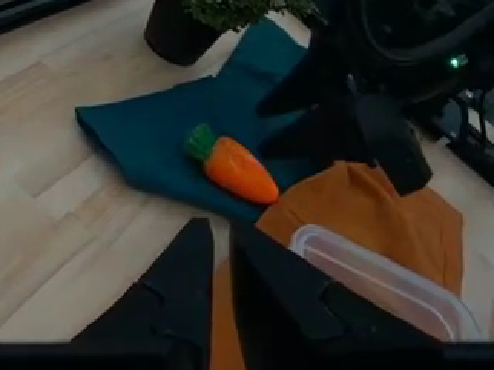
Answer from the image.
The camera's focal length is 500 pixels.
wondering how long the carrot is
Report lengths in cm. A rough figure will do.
9 centimetres.
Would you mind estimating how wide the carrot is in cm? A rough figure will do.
Close to 4 centimetres.
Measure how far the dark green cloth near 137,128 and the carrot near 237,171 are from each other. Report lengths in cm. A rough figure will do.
Somewhere around 9 centimetres.
